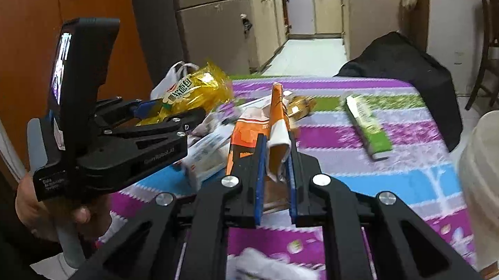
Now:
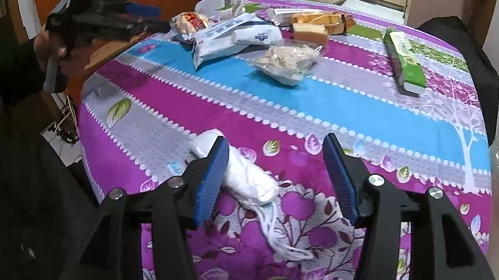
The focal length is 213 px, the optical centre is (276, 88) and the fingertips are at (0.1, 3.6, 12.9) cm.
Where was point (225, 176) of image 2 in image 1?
[273, 278]
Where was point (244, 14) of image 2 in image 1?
[219, 127]
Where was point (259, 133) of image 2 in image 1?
[281, 238]
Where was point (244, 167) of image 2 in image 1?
[285, 268]
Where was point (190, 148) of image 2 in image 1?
[236, 268]
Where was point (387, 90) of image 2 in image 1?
[362, 163]
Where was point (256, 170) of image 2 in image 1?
[293, 267]
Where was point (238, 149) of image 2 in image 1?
[271, 256]
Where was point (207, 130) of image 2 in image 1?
[243, 250]
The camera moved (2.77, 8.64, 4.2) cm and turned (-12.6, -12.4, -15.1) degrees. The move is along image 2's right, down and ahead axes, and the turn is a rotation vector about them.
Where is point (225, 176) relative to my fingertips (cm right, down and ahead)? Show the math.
In image 1: (273, 278)
Lens distortion: too large to triangulate
Depth by eye ≈ 13.3 cm
Right of the camera ≈ -3.5 cm
Down from the camera ≈ 6.0 cm
From the fingertips = (right, down, depth) − fingertips = (-3.5, 6.0, 13.3) − (0.1, 3.6, 12.9) = (-3.6, 2.4, 0.4) cm
Between the fingers? no
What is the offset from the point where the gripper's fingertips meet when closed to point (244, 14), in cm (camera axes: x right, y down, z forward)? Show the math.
In image 1: (219, 127)
Lens distortion: too large to triangulate
Depth by eye ≈ 31.2 cm
Right of the camera ≈ -5.0 cm
Down from the camera ≈ -11.4 cm
From the fingertips = (right, down, depth) − fingertips = (-5.0, -11.4, 31.2) − (0.1, 3.6, 12.9) = (-5.1, -15.0, 18.3) cm
Between the fingers? no
